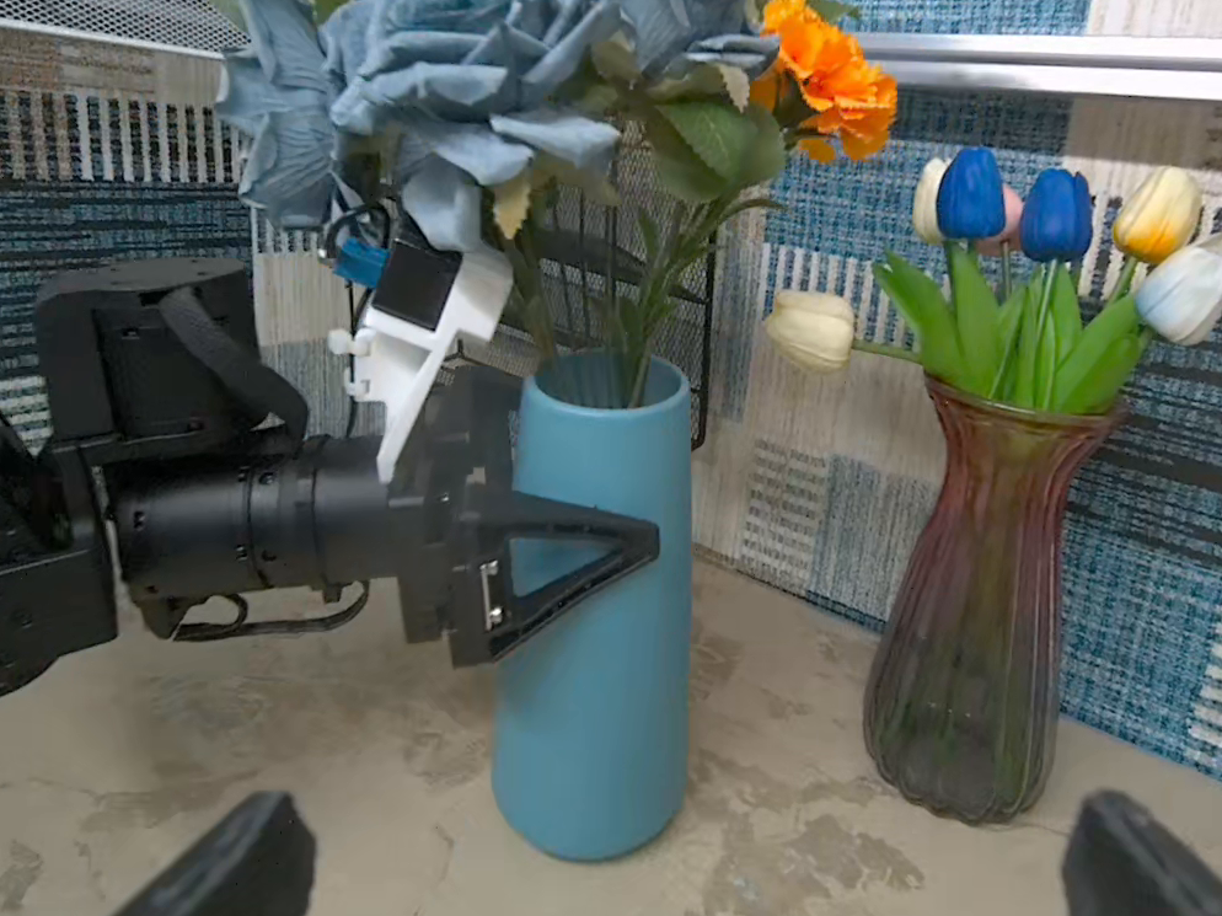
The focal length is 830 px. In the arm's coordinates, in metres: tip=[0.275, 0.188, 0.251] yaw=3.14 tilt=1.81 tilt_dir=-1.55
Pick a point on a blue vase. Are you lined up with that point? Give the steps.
Blue vase: pixel (594, 669)
Going straight down, the gripper lands: below the picture
Offset right in the picture ≈ -0.025 m
Offset up in the picture ≈ 0.247 m
Picture right, in the arm's axes = (cos(yaw), sin(yaw)) = (cos(3.14), sin(3.14)) = (-1.000, 0.002)
Picture up, in the arm's axes = (-sin(yaw), cos(yaw)) = (-0.002, -1.000)
Move = offset right · picture right + offset up · picture up = -0.025 · (-1.000, 0.002) + 0.247 · (-0.002, -1.000) = (0.025, -0.247) m
Goal = tip + move = (0.275, 0.188) + (0.025, -0.247) = (0.300, -0.059) m
Distance to move = √(0.025² + (-0.247)²) = 0.248 m
Lined up (within 0.02 m)? 0.248 ≥ 0.02, so no
